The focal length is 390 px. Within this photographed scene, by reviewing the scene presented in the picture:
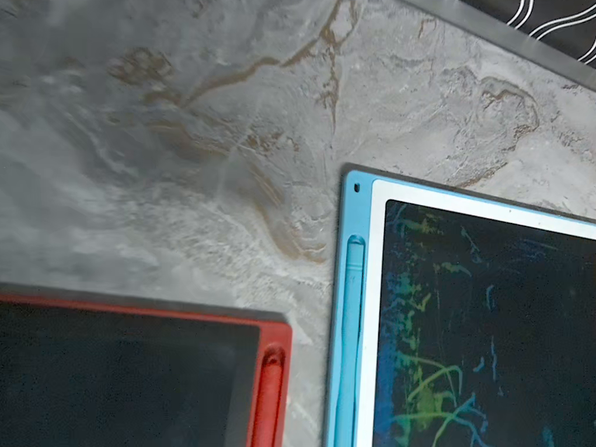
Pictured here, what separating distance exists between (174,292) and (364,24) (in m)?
0.188

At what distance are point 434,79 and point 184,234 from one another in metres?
0.186

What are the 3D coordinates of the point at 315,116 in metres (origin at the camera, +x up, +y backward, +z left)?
(0.059, -0.235, -0.012)

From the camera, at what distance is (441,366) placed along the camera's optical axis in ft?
0.711

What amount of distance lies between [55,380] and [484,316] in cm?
21.9

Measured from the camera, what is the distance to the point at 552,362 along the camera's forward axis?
241 mm

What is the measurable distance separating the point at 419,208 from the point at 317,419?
123 mm

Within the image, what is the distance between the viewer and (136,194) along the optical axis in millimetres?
204

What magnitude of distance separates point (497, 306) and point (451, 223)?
0.197 ft

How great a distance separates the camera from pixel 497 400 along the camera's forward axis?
0.741 ft

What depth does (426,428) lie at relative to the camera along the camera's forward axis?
211mm

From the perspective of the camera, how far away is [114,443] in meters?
0.173

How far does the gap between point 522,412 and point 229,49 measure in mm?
274

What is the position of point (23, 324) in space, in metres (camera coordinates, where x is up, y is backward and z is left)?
(-0.037, -0.167, 0.103)

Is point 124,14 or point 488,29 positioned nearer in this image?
point 124,14

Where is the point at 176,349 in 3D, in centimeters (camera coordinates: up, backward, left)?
(-5.2, -17.9, 5.1)

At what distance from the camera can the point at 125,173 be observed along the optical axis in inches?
8.04

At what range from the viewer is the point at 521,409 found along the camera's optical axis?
0.758 feet

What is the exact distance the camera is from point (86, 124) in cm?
20.2

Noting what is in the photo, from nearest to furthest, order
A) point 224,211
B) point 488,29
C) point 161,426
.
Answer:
point 161,426 < point 224,211 < point 488,29

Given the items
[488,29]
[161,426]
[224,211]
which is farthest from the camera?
[488,29]

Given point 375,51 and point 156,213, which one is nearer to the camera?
point 156,213

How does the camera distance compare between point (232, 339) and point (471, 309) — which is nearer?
point (232, 339)
